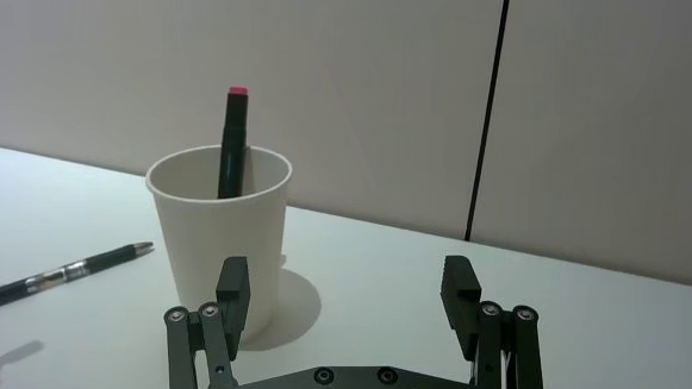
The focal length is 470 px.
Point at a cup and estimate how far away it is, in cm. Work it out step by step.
Pixel: (207, 228)
Edges: (162, 232), (280, 246)
Size in the image = sqrt((280 - 162)**2 + (246 - 232)**2) = 119 px
Real size ~ 7.0 cm
Depth = focal length * real size / size in the image = 470 * 7.0 / 119 = 27.6 cm
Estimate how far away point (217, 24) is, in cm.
44.5
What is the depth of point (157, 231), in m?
0.44
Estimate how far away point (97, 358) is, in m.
0.29
